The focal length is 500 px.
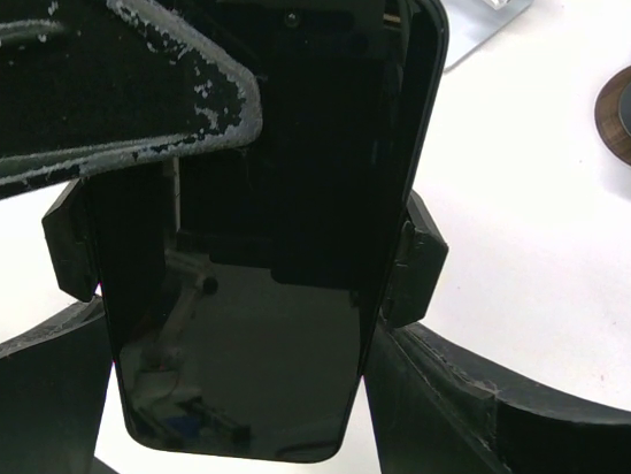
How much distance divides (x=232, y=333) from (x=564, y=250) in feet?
1.11

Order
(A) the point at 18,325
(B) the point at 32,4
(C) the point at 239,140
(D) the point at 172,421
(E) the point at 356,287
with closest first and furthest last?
(B) the point at 32,4 → (C) the point at 239,140 → (E) the point at 356,287 → (D) the point at 172,421 → (A) the point at 18,325

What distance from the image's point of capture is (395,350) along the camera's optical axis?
4.63 inches

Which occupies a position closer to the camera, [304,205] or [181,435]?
[304,205]

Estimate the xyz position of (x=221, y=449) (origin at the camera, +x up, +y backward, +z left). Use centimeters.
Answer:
(-6.8, -15.5, 3.0)

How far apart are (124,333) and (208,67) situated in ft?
0.25

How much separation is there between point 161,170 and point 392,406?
7.6 cm

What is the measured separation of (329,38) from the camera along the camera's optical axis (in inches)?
3.55

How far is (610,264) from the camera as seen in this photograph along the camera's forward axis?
39.4 cm

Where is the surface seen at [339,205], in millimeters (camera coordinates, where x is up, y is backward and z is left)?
(7, -107, -5)

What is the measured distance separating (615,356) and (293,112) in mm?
368

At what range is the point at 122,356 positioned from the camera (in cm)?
12.9

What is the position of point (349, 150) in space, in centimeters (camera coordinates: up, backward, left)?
(1.7, -10.1, -0.6)

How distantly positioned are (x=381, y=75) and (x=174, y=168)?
0.04 meters

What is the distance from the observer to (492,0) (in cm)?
39.3

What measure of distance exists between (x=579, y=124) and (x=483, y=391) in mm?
398

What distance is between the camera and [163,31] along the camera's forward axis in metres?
0.08

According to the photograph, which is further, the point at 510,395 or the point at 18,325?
the point at 18,325

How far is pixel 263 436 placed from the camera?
151 millimetres

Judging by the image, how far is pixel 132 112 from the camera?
81 mm

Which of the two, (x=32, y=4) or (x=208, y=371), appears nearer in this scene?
(x=32, y=4)

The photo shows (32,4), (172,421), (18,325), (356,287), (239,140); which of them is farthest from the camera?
(18,325)

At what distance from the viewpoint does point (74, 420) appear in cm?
10.3
